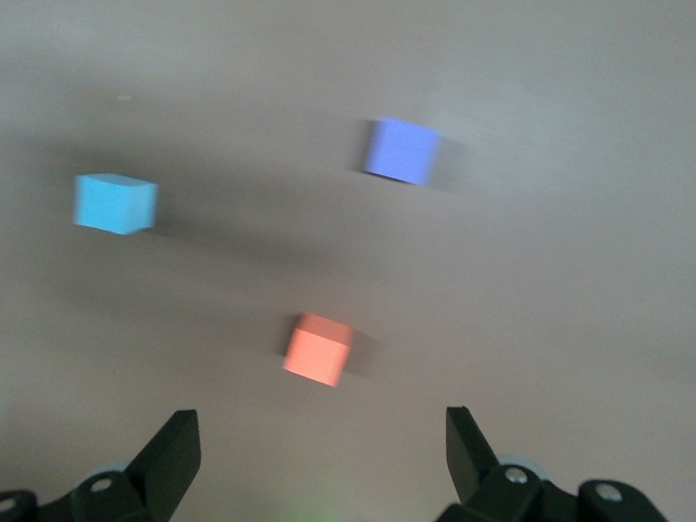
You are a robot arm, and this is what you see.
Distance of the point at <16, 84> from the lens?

Maybe 53.2 centimetres.

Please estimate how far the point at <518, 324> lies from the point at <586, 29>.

Just about 35.2 centimetres.

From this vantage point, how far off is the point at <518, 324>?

I'd estimate 55.3 centimetres.

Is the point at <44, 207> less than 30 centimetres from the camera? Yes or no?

No

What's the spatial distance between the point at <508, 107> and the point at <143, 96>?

roughly 44.4 centimetres

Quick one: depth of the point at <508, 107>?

Maybe 48.4 centimetres.

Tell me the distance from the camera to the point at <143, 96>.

Around 52.1 centimetres.

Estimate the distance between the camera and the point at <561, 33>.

Approximately 45.9 centimetres.

